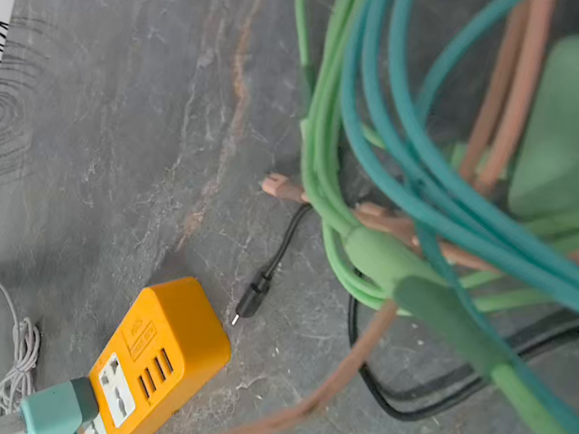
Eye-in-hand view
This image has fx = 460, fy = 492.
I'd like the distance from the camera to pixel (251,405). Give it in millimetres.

229 mm.

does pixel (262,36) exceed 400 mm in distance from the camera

No.

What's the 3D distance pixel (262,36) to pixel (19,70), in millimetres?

329 mm.

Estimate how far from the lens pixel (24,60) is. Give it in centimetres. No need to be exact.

39 cm.

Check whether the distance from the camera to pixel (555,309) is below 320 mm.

Yes.

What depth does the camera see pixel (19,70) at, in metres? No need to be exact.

0.40 m.

